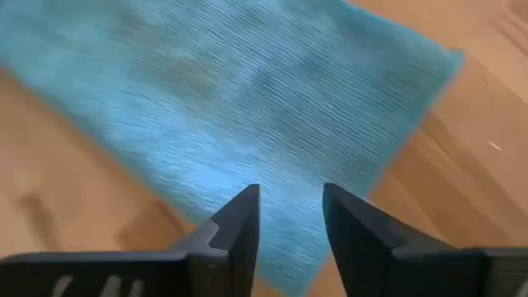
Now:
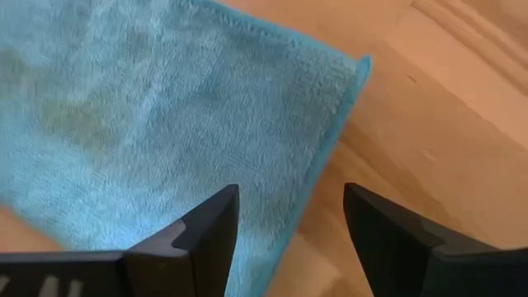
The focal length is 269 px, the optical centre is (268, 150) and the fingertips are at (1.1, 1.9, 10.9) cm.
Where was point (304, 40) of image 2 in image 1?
[409, 32]
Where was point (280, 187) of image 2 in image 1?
[365, 151]
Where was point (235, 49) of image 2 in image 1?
[343, 32]
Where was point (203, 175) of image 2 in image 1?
[292, 134]
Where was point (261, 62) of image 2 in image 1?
[366, 45]
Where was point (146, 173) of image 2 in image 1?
[237, 126]
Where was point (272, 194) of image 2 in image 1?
[357, 154]
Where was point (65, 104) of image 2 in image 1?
[172, 58]
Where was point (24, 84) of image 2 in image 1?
[136, 37]
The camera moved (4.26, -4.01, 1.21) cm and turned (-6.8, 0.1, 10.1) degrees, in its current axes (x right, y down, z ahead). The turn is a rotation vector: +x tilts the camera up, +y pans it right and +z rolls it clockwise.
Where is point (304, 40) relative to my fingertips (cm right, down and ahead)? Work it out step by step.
Match in image 1: (409, 32)
Lens distortion: small
With the camera's turn undone = (409, 32) rotated by (6.8, -0.1, -10.1) degrees = (391, -33)
Disparity in x = 391 - 304 = 87 px
Pixels from centre = 391 - 268 = 123 px
Depth = (focal length * move right - pixels from centre * move ahead) / disparity = (269 * 4.26 - 123 * 1.21) / 87 = (1145.94 - 148.83) / 87 = 997.11 / 87 = 11.5 cm
Right of the camera = (x - centre x) * depth / focal length = (304 - 268) * 11.5 / 269 = 1.5 cm
Down from the camera = (y - centre y) * depth / focal length = (40 - 150) * 11.5 / 269 = -4.7 cm
Offset = (right, down, depth) - fingertips = (1.5, -4.7, 11.5) - (1.1, 1.9, 10.9) = (0.4, -6.6, 0.6) cm
If I closed now, would that point be between the fingertips? no
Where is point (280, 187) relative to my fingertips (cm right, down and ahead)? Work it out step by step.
Match in image 1: (365, 151)
Lens distortion: small
With the camera's turn undone = (365, 151) rotated by (6.8, -0.1, -10.1) degrees = (361, 102)
Disparity in y = 102 - 187 = -85 px
Pixels from centre = 102 - 150 = -48 px
Depth = (focal length * move down - pixels from centre * move ahead) / disparity = (269 * (-4.01) - (-48) * 1.21) / (-85) = (-1078.69 - (-58.08)) / (-85) = -1020.61 / (-85) = 12.0 cm
Right of the camera = (x - centre x) * depth / focal length = (280 - 268) * 12.0 / 269 = 0.5 cm
Down from the camera = (y - centre y) * depth / focal length = (187 - 150) * 12.0 / 269 = 1.7 cm
Offset = (right, down, depth) - fingertips = (0.5, 1.7, 12.0) - (1.1, 1.9, 10.9) = (-0.6, -0.2, 1.1) cm
If I closed now, would that point be between the fingertips? maybe
